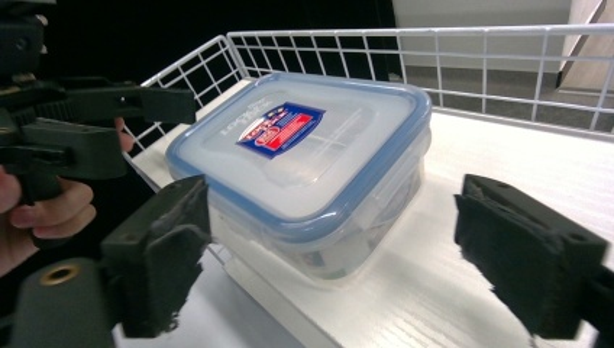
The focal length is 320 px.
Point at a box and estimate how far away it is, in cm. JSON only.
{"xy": [307, 150], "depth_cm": 13.7}
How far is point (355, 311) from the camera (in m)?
0.127
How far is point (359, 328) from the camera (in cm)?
12.1
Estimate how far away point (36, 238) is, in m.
0.215
